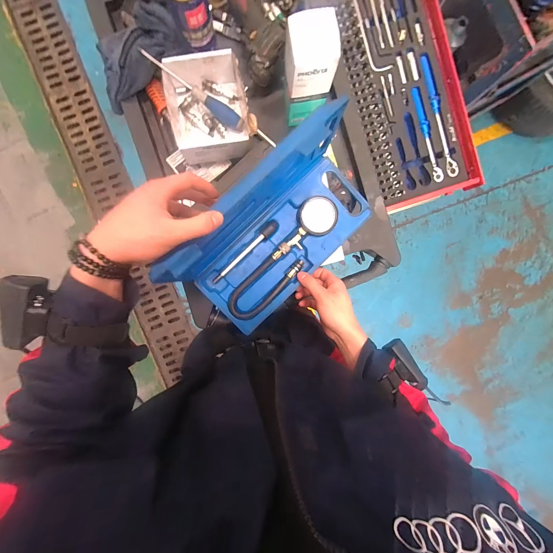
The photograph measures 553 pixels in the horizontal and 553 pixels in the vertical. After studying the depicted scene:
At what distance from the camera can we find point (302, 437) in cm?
22.7

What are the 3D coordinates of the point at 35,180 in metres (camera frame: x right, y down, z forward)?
(-1.360, -0.541, 1.374)

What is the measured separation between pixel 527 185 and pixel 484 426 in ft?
5.130

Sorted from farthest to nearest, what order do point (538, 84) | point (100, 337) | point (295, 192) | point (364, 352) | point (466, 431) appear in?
point (466, 431) → point (538, 84) → point (295, 192) → point (364, 352) → point (100, 337)

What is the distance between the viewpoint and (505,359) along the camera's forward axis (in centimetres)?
157.5

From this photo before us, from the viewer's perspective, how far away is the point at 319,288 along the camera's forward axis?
0.411 m

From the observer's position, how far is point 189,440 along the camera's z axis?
9.66 inches

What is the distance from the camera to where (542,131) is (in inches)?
56.49

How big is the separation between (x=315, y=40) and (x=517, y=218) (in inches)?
74.29

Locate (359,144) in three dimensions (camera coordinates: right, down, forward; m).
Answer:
(0.177, -0.281, 0.516)

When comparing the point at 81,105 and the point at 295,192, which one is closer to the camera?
the point at 295,192

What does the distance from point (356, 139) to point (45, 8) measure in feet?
6.690

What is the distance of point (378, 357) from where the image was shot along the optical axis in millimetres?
376

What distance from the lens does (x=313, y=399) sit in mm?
276

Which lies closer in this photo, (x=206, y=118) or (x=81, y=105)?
(x=206, y=118)

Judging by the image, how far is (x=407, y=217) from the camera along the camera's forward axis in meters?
1.503

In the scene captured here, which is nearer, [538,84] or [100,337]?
[100,337]

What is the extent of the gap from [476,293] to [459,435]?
0.957 meters

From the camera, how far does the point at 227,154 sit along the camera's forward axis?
0.476 meters

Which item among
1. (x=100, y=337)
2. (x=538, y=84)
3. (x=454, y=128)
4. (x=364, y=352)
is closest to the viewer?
(x=100, y=337)

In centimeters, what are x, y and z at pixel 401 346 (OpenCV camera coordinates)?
(21.0, 11.8, 40.9)

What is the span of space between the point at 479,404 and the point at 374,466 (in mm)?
1943

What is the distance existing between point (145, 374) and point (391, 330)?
4.968 ft
